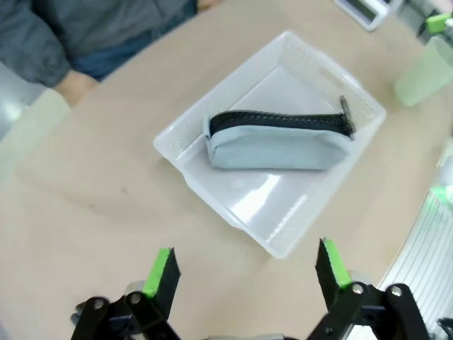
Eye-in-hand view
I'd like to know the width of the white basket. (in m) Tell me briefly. About 0.209 m across.
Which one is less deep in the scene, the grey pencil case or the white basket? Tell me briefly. Closer: the grey pencil case
